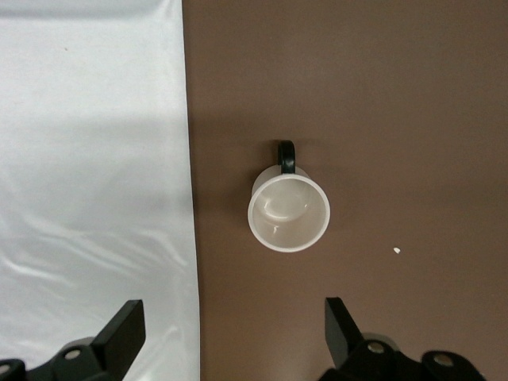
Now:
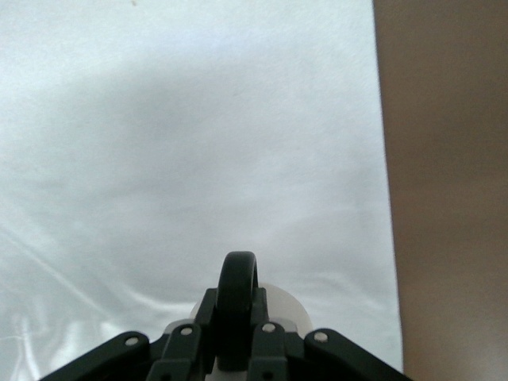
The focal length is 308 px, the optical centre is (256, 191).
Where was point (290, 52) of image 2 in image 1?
[153, 90]
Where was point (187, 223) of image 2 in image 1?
[81, 176]
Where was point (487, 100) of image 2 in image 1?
[252, 138]
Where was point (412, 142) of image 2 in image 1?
[214, 152]
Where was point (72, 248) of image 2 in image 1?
out of view
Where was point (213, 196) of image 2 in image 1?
[100, 161]
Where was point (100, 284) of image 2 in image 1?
[10, 210]
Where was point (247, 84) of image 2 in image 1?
[129, 101]
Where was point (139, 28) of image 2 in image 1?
[76, 59]
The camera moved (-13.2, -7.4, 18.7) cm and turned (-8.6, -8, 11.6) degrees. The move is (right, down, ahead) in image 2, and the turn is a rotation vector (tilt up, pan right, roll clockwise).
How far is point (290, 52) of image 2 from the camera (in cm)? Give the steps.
In image 1: (153, 90)
Lens distortion: small
Without the rotation = (153, 90) rotated by (8.6, 8, -11.6) degrees = (171, 61)
Disparity in x = 171 − 290 = -119 px
Pixels from centre = 171 − 256 = -85 px
Depth = (focal length × move right − pixels from centre × move ahead) / disparity = (308 × (-13.2) − (-85) × 18.7) / (-119) = (-4065.6 − (-1589.5)) / (-119) = -2476.1 / (-119) = 20.8 cm
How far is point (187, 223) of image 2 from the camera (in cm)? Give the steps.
In image 1: (81, 176)
Lens distortion: small
Without the rotation = (81, 176) rotated by (8.6, 8, -11.6) degrees = (128, 161)
Disparity in y = 161 − 223 = -62 px
Pixels from centre = 161 − 191 = -30 px
Depth = (focal length × move down − pixels from centre × move ahead) / disparity = (308 × (-7.4) − (-30) × 18.7) / (-62) = (-2279.2 − (-561)) / (-62) = -1718.2 / (-62) = 27.7 cm
